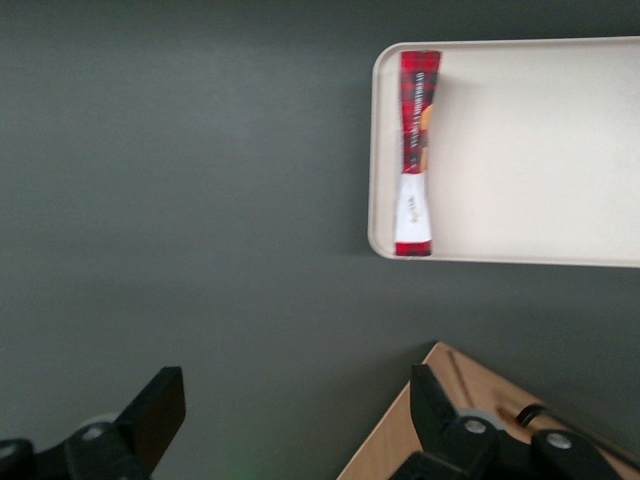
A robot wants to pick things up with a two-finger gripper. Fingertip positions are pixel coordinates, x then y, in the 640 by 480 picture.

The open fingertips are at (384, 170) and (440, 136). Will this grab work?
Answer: Yes

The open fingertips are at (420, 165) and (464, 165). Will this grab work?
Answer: No

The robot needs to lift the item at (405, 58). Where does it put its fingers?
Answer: [[390, 158], [434, 158]]

